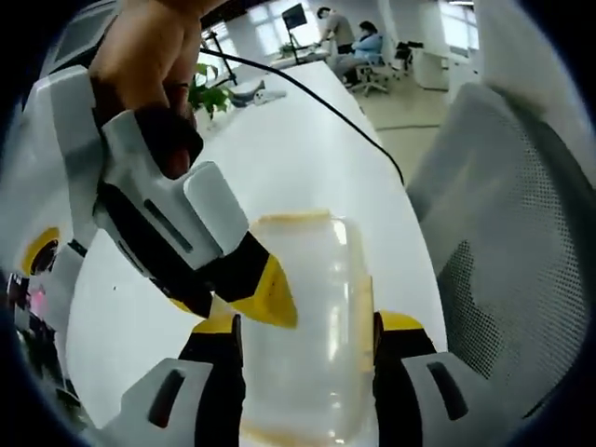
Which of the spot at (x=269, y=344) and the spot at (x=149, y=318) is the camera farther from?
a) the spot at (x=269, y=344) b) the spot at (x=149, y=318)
b

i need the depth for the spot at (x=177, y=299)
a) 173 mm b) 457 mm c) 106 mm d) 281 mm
c

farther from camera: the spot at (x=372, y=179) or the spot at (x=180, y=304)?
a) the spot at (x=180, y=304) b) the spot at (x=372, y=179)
b

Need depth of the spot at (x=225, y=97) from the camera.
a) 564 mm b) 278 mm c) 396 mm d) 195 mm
a

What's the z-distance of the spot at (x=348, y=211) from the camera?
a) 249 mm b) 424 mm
a

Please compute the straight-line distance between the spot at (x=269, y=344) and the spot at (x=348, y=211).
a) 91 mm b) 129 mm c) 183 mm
c

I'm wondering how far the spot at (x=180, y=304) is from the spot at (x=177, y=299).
8 mm.

